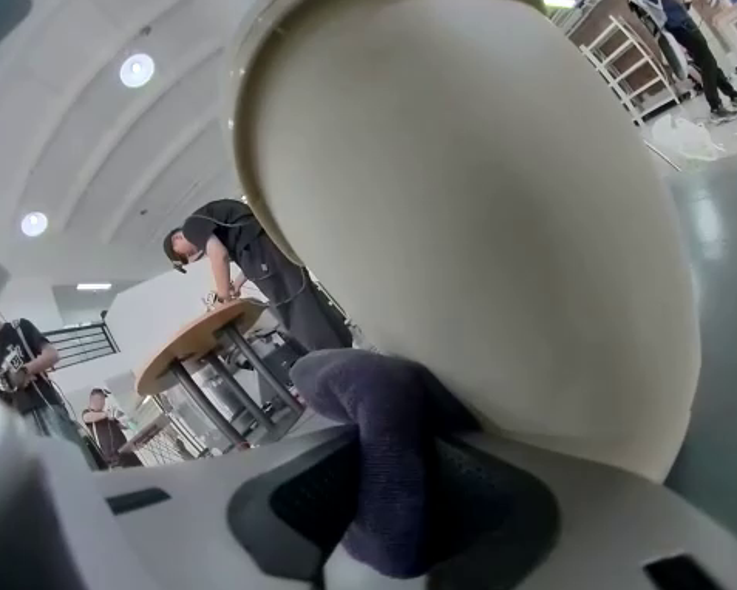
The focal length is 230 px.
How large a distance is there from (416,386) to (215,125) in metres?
6.937

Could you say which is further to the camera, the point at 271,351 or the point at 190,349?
the point at 271,351

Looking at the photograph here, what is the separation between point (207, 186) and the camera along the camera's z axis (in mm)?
5684

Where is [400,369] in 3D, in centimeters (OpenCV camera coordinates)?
(1.4, 3.4, 10.1)

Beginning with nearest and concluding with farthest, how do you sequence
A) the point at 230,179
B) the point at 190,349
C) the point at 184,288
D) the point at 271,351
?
the point at 190,349
the point at 271,351
the point at 184,288
the point at 230,179

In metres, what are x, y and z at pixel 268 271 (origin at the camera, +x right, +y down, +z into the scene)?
(-0.551, -0.134, 1.238)

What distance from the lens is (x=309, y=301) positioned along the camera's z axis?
1.276m

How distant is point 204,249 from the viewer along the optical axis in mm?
1225

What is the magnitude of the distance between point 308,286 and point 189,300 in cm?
347.5

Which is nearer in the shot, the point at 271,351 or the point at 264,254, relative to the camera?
the point at 264,254

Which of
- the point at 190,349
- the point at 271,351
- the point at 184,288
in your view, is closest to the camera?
the point at 190,349

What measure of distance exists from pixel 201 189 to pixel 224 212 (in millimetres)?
6368

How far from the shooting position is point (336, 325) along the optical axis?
1327mm

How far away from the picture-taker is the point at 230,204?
125.9 centimetres

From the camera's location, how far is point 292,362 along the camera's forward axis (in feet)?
7.112

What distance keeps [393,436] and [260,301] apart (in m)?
1.584

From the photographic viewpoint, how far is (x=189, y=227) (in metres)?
1.191

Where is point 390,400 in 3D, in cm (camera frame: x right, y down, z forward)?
(0.9, 4.6, 9.4)

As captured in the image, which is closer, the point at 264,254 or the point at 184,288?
the point at 264,254

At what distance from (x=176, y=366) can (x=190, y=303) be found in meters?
3.015

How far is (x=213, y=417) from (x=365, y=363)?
1.510 metres

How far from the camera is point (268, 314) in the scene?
8.874ft

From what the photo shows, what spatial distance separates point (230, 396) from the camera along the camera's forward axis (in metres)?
2.022
